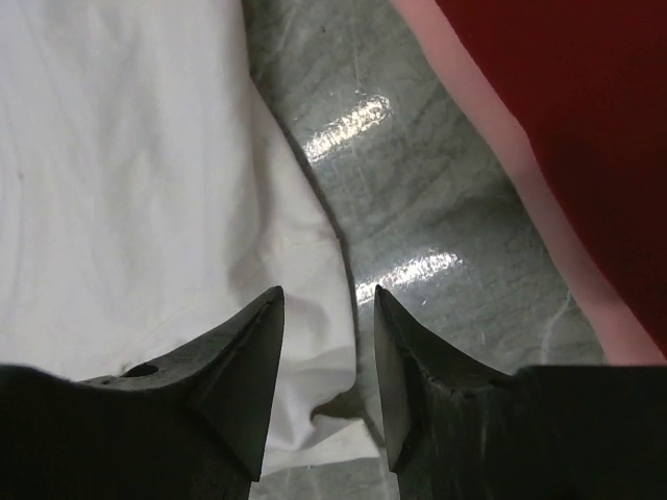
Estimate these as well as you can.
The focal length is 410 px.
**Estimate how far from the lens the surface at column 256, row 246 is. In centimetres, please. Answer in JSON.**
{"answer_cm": 22.2}

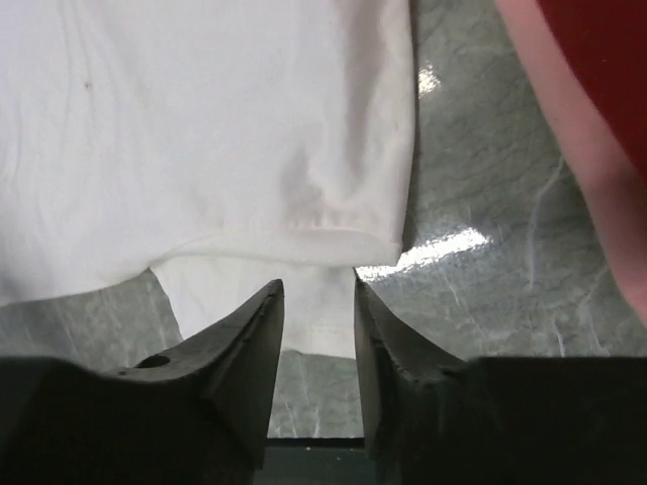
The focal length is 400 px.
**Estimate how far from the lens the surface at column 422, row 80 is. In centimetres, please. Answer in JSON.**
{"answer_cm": 16.9}

